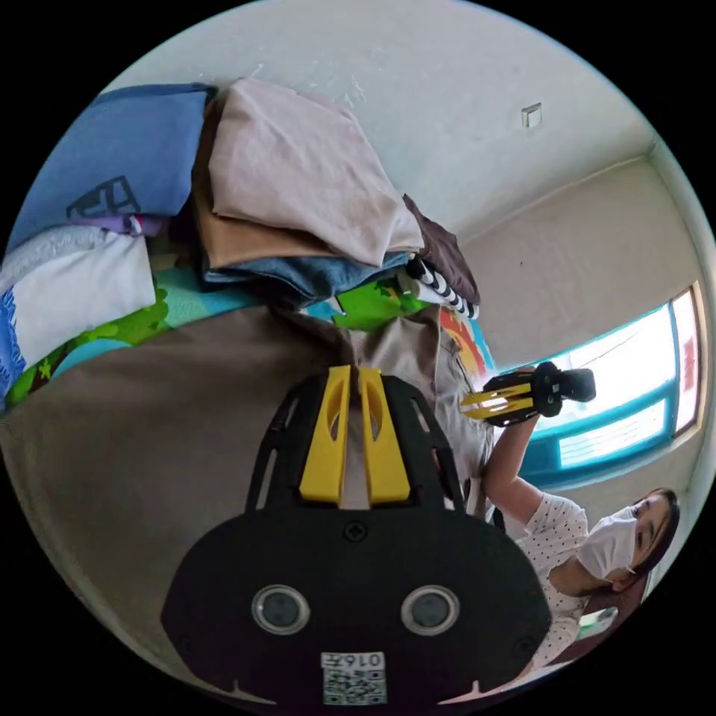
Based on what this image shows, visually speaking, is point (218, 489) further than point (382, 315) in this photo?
No

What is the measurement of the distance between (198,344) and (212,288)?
0.076 m

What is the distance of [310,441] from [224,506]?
0.560 feet

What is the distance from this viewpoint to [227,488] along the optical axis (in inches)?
6.14

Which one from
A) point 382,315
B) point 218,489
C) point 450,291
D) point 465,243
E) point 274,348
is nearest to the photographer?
point 218,489

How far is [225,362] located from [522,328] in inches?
77.25

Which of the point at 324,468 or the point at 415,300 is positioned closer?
the point at 324,468

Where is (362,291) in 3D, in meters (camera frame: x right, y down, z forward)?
(0.000, -0.147, 0.408)

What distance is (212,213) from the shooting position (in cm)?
13.4

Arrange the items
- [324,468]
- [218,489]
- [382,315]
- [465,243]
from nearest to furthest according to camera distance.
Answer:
[324,468] → [218,489] → [382,315] → [465,243]

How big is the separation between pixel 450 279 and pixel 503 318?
1373mm

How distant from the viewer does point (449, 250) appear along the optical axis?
0.618 meters

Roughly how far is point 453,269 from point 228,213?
1.876ft

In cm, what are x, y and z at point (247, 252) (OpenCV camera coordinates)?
(-10.3, -10.1, 15.6)

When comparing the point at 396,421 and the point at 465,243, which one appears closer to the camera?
the point at 396,421

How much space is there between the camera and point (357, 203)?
0.218 meters

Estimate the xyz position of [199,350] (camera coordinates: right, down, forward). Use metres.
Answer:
(-0.166, -0.015, 0.175)

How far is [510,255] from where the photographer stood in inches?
51.42

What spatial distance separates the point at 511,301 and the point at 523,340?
0.344 m

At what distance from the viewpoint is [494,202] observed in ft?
3.042

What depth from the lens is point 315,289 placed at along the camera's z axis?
234 millimetres

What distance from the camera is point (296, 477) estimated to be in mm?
63

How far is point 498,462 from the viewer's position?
447mm
